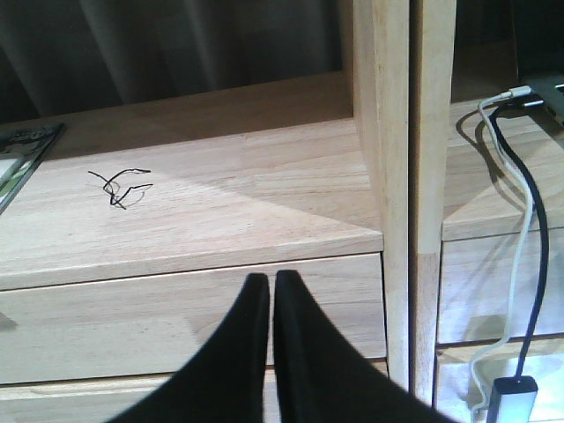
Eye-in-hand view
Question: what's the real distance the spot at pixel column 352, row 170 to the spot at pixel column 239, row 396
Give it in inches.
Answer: About 13.1 in.

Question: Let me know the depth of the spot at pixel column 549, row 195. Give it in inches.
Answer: About 12.4 in.

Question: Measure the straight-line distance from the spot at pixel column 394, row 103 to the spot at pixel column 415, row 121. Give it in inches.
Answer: About 0.9 in.

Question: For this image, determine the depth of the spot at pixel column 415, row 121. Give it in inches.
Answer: About 10.2 in.

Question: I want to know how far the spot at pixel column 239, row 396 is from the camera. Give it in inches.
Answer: About 2.5 in.

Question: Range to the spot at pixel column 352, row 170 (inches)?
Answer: About 15.1 in.

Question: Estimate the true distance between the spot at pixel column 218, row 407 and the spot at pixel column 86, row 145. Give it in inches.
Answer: About 21.0 in.

